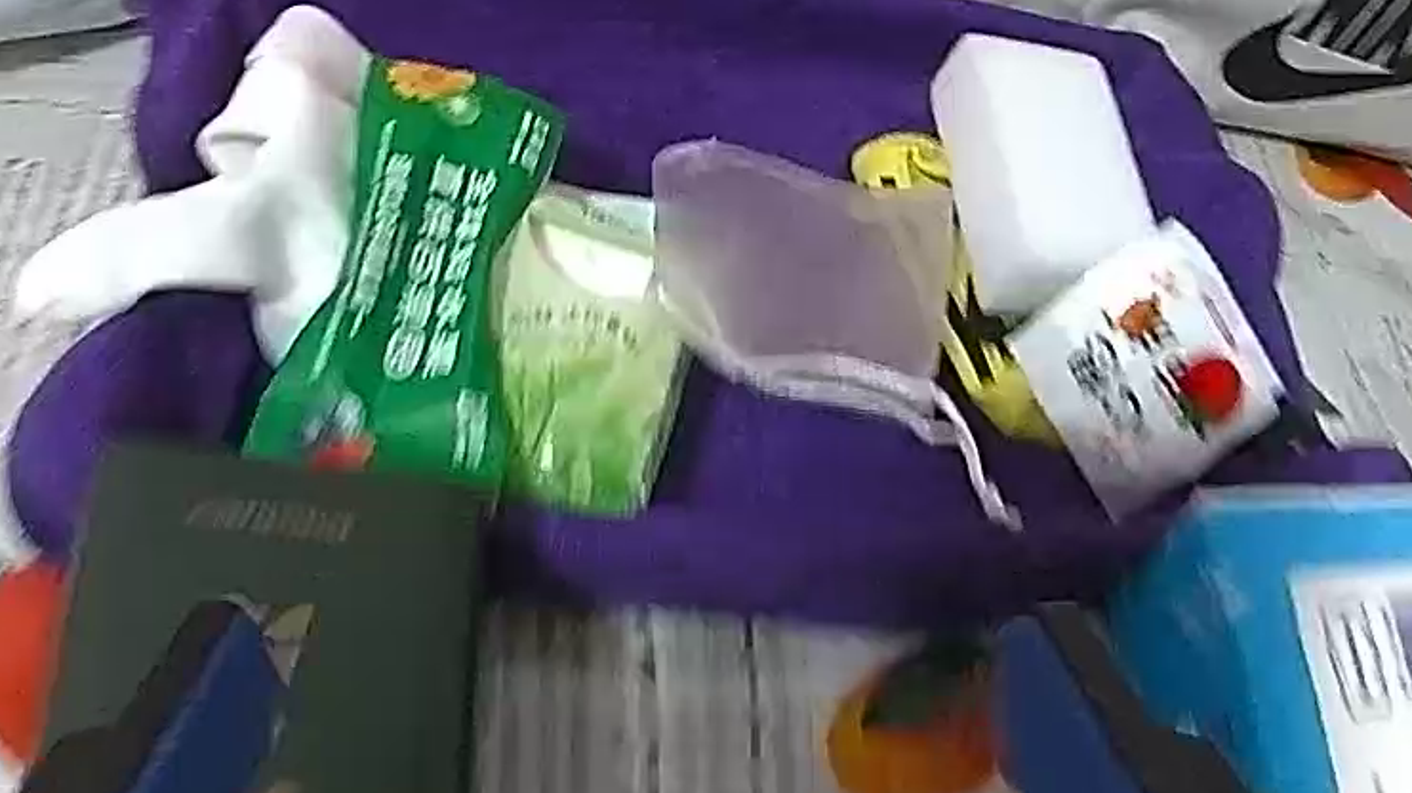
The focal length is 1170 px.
- Does the green wipes packet at (x=585, y=342) stretch wider than 70mm? Reply YES or NO.
- NO
- How do the purple towel and the small white snack sachet at (x=1148, y=368) compare, which is closer to the camera?
- the purple towel
- Camera distance of the green wipes packet at (x=585, y=342)?
- 269mm
- So how far away from us is the white sponge block in this picture?
- 305mm
